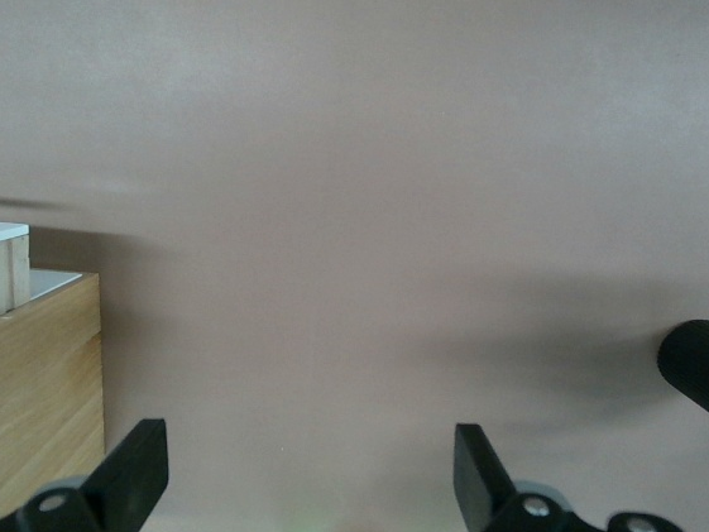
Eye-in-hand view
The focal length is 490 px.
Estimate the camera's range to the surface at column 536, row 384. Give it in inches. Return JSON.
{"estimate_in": 24.9}
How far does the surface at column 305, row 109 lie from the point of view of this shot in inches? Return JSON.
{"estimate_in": 21.3}
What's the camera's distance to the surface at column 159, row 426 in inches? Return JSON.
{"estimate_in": 5.8}
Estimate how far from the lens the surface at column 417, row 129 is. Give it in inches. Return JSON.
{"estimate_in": 21.6}
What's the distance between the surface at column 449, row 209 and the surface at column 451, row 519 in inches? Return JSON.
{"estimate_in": 17.0}
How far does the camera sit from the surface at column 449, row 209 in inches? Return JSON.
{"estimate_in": 22.6}
